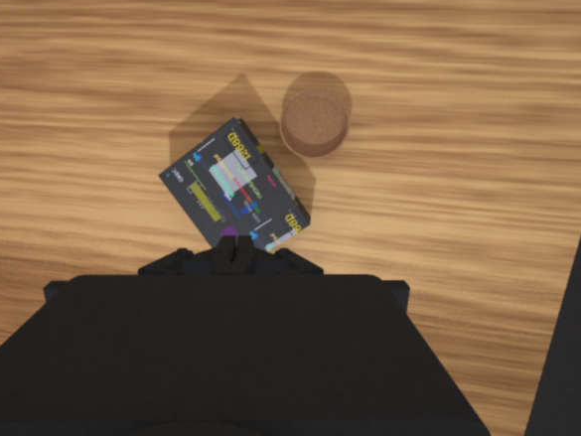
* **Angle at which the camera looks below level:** 73 deg
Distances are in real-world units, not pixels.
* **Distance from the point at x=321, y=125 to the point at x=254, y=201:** 90 mm
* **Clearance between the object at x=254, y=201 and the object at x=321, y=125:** 20 mm
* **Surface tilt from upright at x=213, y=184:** 90 deg
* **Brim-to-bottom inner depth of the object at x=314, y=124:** 8 mm
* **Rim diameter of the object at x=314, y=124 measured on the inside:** 57 mm
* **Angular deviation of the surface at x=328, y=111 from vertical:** 90 deg
